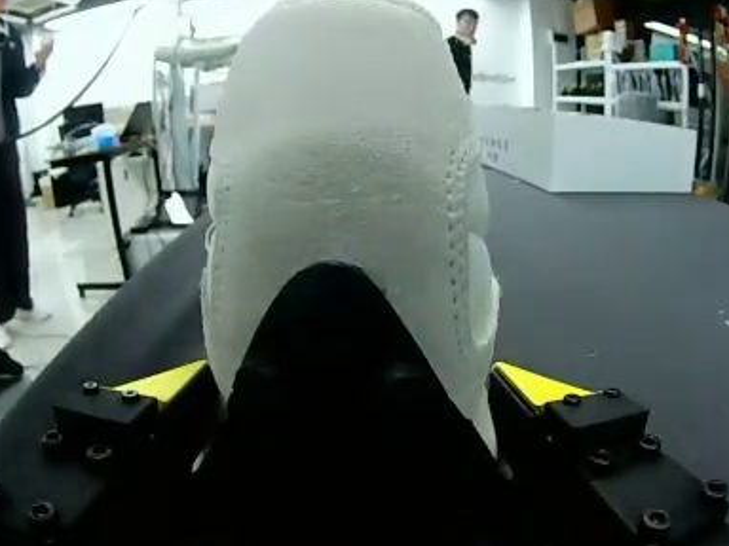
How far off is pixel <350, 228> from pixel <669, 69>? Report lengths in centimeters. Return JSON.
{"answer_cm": 385.7}
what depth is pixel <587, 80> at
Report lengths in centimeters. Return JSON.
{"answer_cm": 387.6}
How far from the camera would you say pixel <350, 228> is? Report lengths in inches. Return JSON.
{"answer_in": 2.9}
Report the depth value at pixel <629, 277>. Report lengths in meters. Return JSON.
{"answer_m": 0.222}
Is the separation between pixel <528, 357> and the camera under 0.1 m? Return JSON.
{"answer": false}
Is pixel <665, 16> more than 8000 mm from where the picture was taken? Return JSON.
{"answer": false}
